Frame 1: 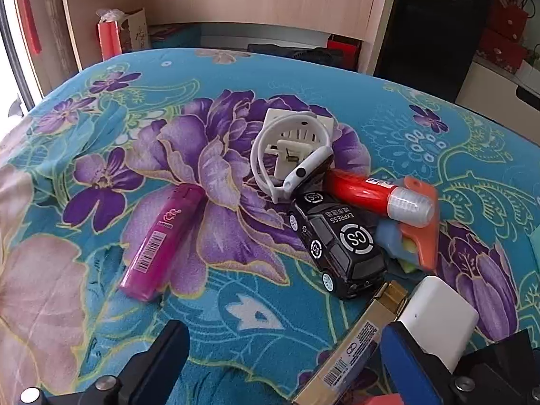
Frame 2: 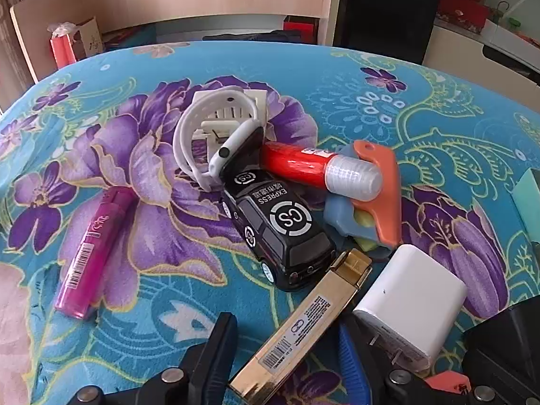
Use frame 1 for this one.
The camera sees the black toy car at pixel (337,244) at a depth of 14 cm.
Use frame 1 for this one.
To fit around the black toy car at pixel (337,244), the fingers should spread 4 cm.
